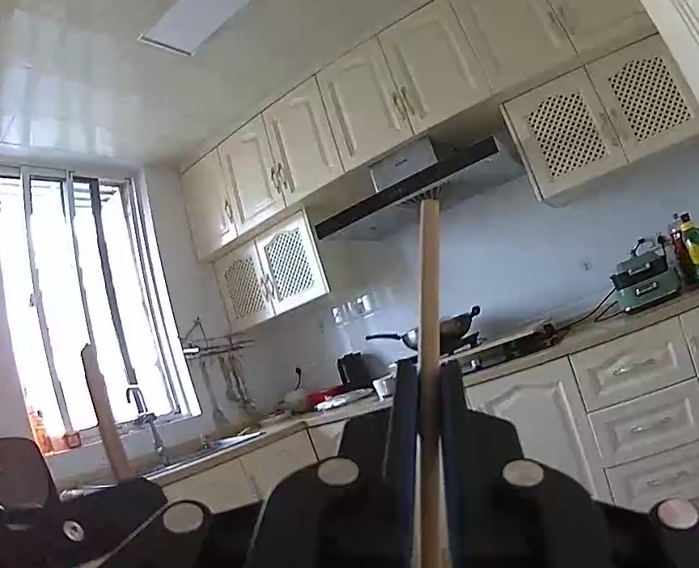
[request] Quick one: pixel 607,269 or pixel 301,397, which is farther out from the camera? Reply in plain English.
[reply] Of pixel 301,397 and pixel 607,269, the one farther from the camera is pixel 301,397.
[request] Distance from pixel 301,397 to pixel 662,391 in m? Reply in plain English.
[reply] The distance of pixel 662,391 from pixel 301,397 is about 1.85 m.
[request] what is distance of pixel 485,177 to the camera
(in m) Reply in plain English.
[reply] Pixel 485,177 sits 1.98 m from the camera.
[request] Check whether the distance from the camera to pixel 417,151 exceeds 3 m.
[reply] no
